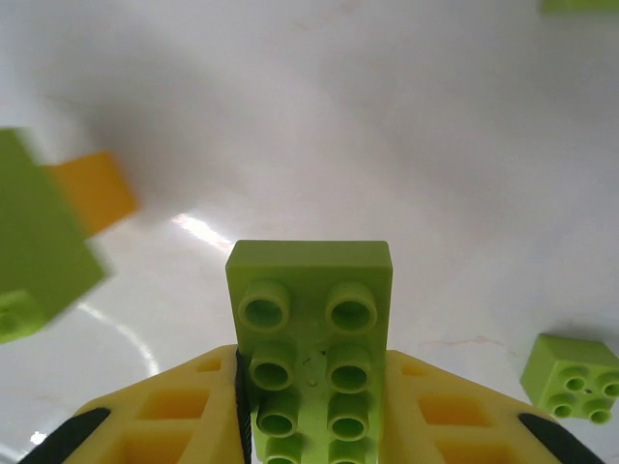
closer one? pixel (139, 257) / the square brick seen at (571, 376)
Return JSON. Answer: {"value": "square brick seen at (571, 376)"}
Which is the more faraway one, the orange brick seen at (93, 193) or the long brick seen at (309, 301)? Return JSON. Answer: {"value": "orange brick"}
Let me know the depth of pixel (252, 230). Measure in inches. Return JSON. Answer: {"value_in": 7.2}
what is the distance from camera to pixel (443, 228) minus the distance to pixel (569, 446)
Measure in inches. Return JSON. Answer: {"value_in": 4.6}
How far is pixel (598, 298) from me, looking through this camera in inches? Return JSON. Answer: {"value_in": 6.9}
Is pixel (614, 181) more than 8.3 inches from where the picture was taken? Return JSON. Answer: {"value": false}
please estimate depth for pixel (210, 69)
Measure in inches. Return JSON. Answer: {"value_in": 6.2}
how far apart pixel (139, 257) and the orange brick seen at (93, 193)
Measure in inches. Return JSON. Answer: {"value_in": 1.7}
